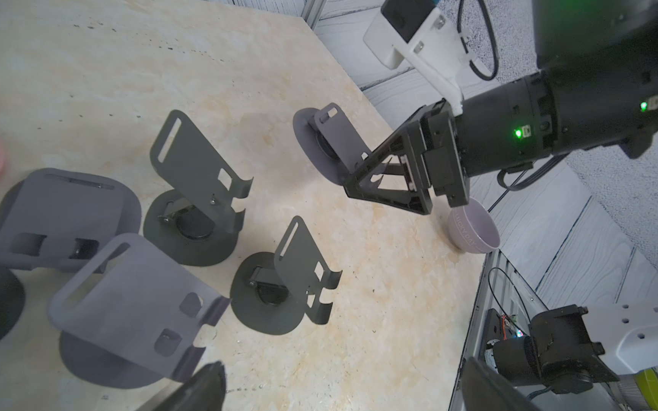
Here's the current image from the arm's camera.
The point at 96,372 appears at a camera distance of 17.3 centimeters.
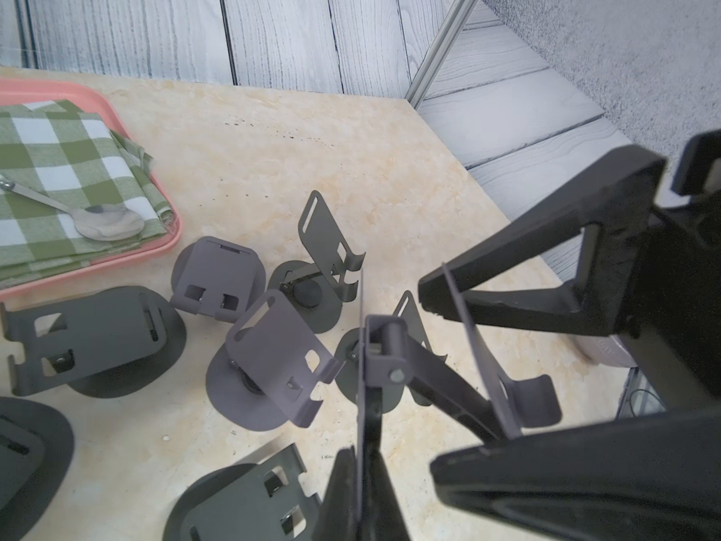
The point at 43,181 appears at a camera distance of 24.4 centimeters.
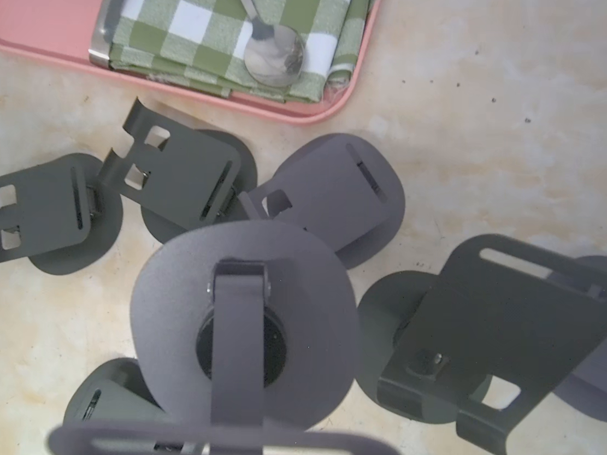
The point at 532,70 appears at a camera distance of 27.4 centimeters.
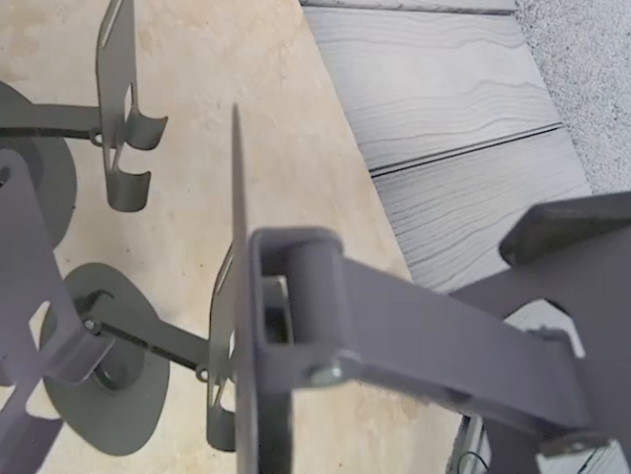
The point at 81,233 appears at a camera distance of 31.9 centimeters.
